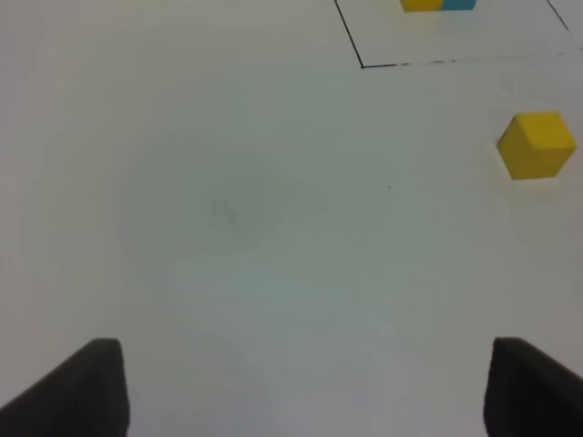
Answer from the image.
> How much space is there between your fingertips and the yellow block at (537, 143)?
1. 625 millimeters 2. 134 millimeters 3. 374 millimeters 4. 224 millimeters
3.
